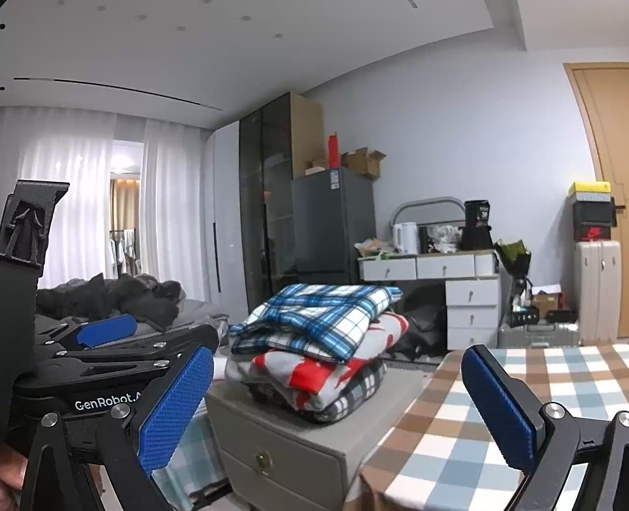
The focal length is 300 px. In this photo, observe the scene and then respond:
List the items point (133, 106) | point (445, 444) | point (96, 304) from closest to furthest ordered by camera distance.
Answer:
point (445, 444) < point (96, 304) < point (133, 106)

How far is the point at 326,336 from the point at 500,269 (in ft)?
5.336

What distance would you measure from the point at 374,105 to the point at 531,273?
1.724m

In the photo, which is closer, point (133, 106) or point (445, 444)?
point (445, 444)

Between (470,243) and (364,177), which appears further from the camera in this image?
(364,177)

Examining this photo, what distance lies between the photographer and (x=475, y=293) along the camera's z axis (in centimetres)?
145.8

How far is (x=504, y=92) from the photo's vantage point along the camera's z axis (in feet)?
5.028

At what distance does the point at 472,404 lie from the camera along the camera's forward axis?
15.73 inches

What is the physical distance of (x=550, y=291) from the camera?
1.304m

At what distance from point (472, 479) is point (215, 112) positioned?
2896 millimetres

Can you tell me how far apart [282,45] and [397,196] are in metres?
1.383

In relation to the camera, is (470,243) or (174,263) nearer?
(470,243)

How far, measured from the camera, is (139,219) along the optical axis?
85.81 inches

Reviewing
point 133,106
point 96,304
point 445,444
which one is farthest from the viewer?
point 133,106

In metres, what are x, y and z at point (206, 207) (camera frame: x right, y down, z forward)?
(-1.030, -0.450, 2.663)

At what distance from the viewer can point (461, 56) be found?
1.664 meters

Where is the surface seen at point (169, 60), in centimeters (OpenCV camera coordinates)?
(-100.3, -130.3, 151.1)

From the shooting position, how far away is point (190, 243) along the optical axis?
255.8 cm

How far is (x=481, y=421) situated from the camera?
1.129 ft

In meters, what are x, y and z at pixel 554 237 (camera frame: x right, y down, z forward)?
(1.537, -0.112, 1.451)

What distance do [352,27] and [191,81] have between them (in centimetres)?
124.0

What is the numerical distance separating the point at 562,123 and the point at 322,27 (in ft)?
5.649

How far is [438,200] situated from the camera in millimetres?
1902
